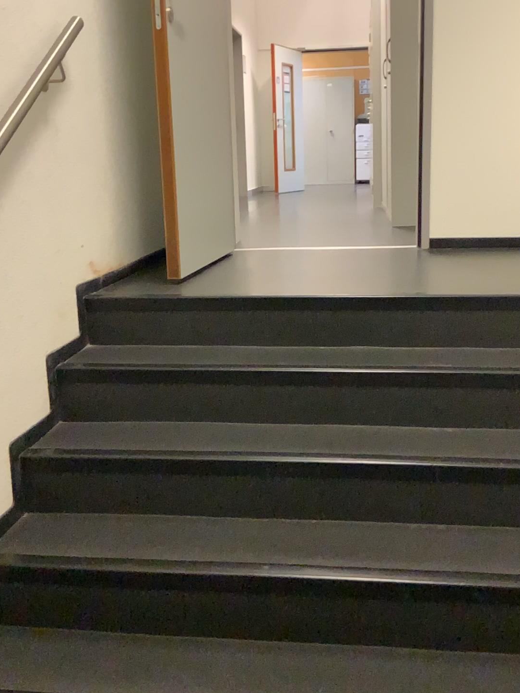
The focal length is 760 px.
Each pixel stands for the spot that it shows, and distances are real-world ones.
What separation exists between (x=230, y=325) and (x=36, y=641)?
1.08 metres

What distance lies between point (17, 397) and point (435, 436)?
115 cm

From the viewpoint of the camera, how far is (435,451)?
79.6 inches

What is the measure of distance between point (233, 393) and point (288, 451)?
0.31 m

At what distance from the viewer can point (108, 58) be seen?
2805mm

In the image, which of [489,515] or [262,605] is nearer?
[262,605]

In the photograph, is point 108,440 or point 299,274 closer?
point 108,440

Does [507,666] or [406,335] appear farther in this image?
[406,335]

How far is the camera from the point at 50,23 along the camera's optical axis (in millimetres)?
2237

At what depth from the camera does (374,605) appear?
1768mm

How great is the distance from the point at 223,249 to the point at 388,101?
7.68 feet

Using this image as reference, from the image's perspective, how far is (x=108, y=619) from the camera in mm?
1868

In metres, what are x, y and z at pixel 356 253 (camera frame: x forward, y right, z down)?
(3.34, 0.43, -0.41)

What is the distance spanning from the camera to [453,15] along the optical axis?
3.29 meters

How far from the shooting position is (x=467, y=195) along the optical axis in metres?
3.46

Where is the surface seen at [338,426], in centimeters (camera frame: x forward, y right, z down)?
(219, 22, 23)

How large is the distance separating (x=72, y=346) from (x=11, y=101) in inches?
31.8

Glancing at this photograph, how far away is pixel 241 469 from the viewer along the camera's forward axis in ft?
6.79

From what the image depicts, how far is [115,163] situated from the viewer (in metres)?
2.92

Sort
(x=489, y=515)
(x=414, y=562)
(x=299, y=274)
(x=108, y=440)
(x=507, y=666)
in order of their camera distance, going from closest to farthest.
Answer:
(x=507, y=666), (x=414, y=562), (x=489, y=515), (x=108, y=440), (x=299, y=274)

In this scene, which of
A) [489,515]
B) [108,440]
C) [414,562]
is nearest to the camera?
[414,562]

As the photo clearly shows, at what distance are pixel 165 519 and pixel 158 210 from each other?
5.08ft

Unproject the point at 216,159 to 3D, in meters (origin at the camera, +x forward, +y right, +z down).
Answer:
(3.02, -0.18, -0.75)
